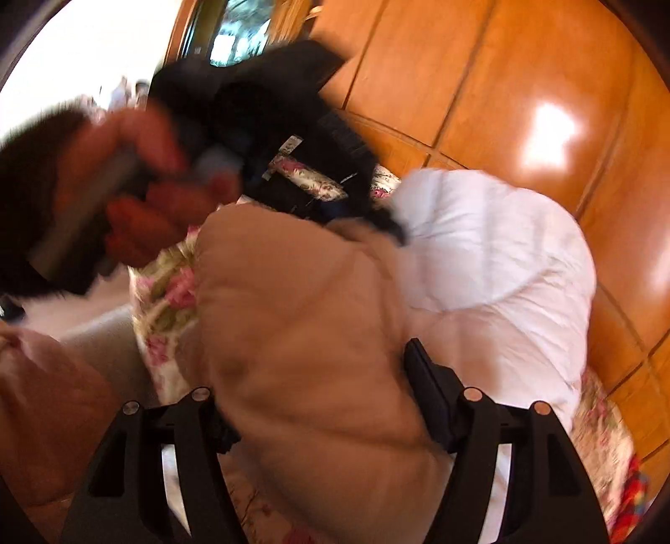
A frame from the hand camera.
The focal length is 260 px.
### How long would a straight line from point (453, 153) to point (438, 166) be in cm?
5.6

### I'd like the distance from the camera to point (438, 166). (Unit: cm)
58.7

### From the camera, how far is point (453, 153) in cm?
54.2

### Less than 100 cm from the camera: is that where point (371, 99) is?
Yes

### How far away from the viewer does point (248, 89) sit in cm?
7.5

